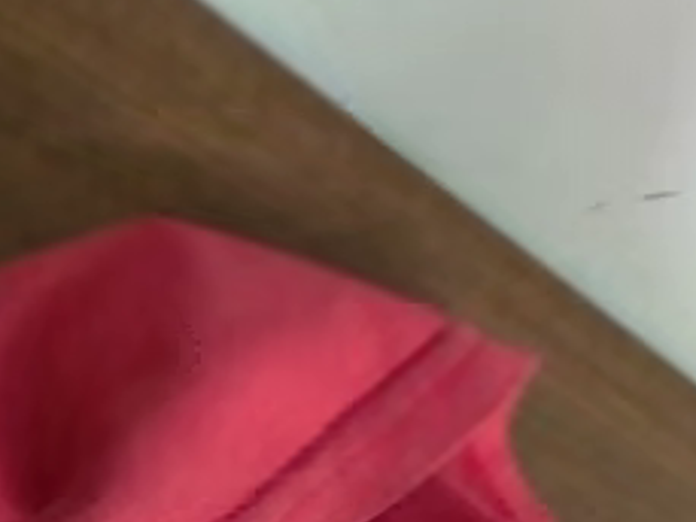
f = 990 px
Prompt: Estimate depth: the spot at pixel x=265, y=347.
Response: 13.4 cm

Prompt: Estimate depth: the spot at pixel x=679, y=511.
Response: 22.5 cm

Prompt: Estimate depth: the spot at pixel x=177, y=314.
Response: 13.2 cm

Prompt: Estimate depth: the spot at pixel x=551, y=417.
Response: 20.4 cm

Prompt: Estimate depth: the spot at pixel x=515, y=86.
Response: 16.9 cm

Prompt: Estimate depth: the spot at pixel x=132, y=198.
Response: 15.4 cm

